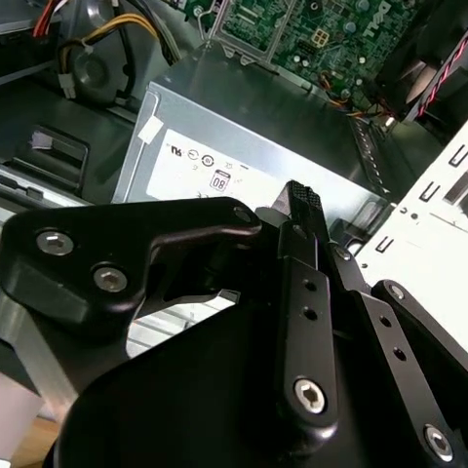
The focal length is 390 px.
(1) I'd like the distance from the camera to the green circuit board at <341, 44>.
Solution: 294 mm
